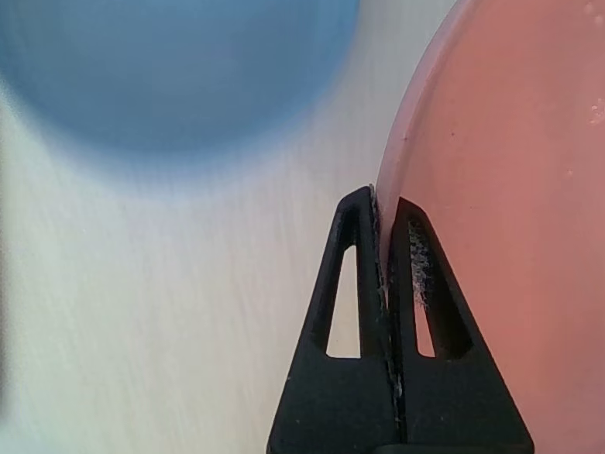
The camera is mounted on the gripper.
Pixel x=78, y=143 is at a depth of 29 centimeters.
Pixel x=130, y=294 sits 30 centimeters from the camera.
The picture puts pixel x=180, y=4 at a depth of 28 centimeters.
As far as I can tell, pixel x=195, y=97 is 28 centimeters from the camera.
The 3D distance between pixel x=273, y=125 and pixel x=61, y=111 comes to 12 centimeters.
Measured from the camera, pixel x=0, y=364 is 31 centimeters away.
The camera sees pixel x=273, y=125 at a depth of 28 centimeters.
